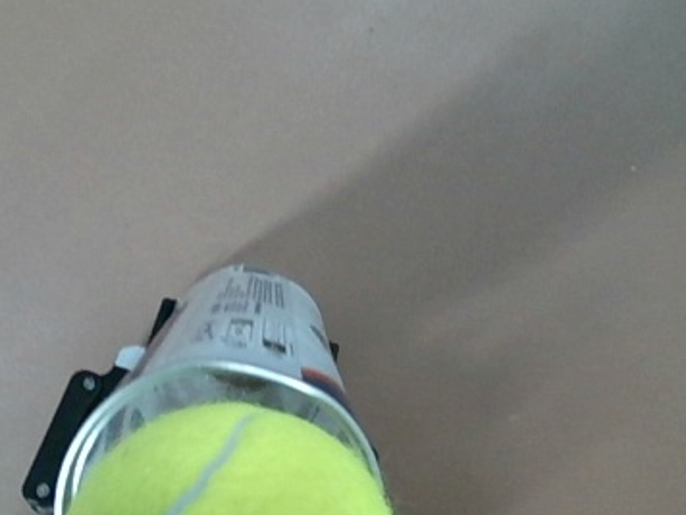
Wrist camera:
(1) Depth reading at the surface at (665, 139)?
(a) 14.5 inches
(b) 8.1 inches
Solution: a
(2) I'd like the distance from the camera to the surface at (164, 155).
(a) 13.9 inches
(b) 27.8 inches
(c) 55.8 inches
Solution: a
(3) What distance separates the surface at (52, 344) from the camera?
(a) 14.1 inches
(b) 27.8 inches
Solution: a
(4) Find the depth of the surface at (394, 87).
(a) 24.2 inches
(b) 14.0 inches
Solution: b
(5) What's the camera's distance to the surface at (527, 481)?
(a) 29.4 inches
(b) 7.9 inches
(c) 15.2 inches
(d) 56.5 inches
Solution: c
